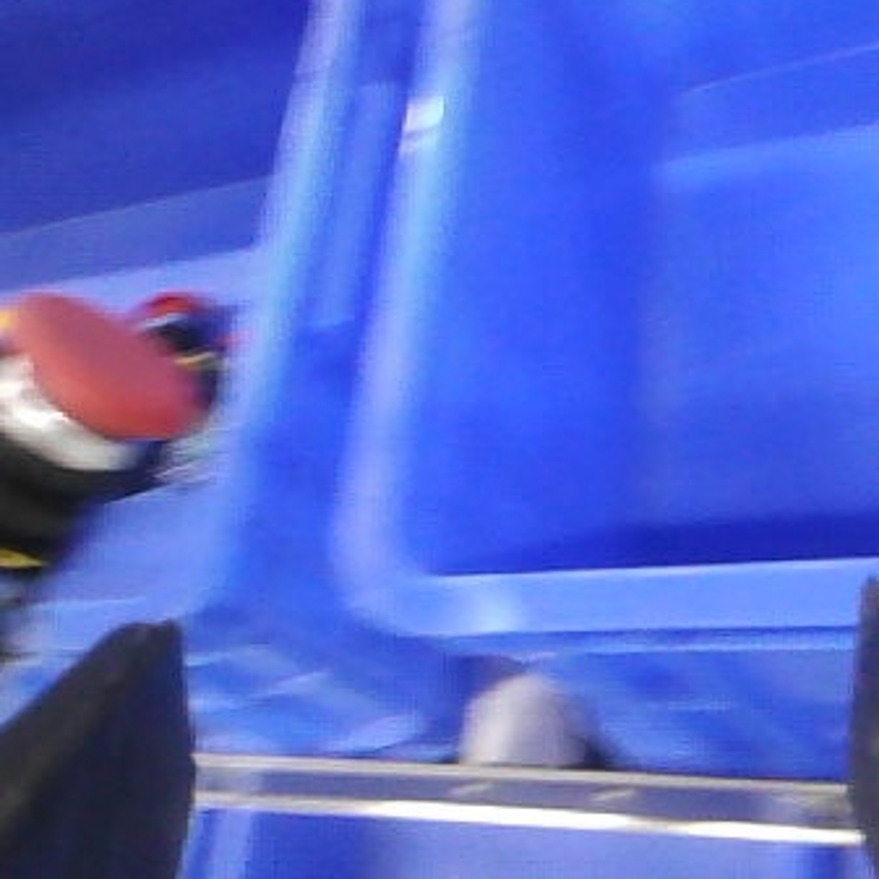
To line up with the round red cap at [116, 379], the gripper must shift left.
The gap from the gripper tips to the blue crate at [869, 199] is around 43 centimeters.
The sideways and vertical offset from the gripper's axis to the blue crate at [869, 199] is 14 centimeters right and 5 centimeters down.
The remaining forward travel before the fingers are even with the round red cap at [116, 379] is 11 centimeters.
